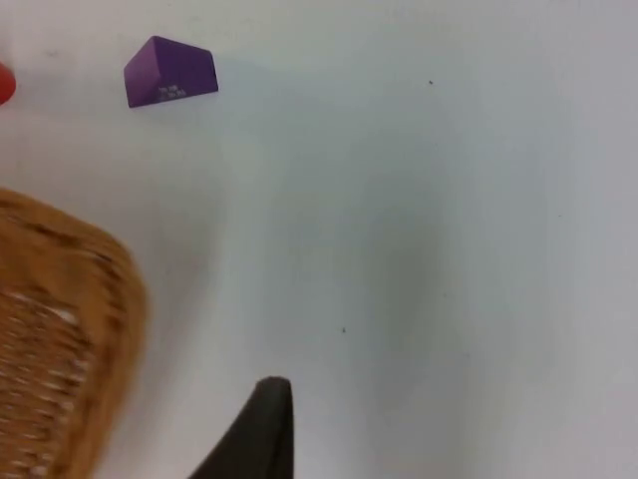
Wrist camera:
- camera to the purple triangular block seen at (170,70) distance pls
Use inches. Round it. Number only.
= 15
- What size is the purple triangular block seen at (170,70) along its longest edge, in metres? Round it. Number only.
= 0.06
